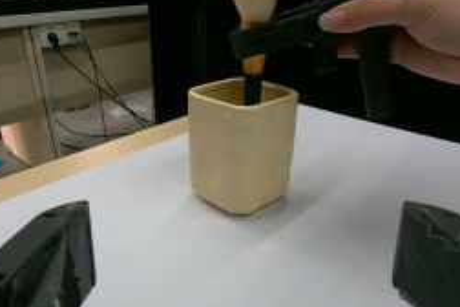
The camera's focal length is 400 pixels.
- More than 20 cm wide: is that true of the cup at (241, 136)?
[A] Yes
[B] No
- B
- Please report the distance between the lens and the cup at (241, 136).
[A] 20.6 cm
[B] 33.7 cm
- B
